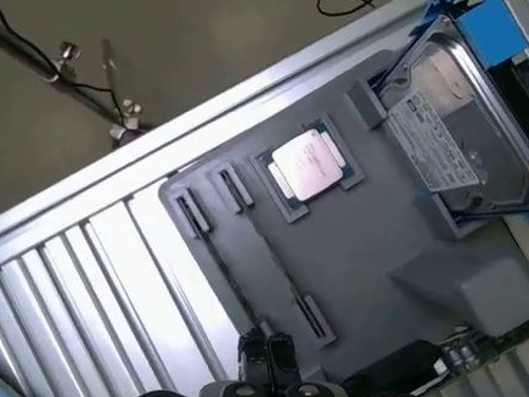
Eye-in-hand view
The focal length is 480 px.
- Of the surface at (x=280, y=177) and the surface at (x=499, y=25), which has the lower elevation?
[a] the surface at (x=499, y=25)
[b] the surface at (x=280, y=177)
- [b] the surface at (x=280, y=177)
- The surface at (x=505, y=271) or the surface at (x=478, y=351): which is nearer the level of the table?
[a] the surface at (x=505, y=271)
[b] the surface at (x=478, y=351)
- [b] the surface at (x=478, y=351)
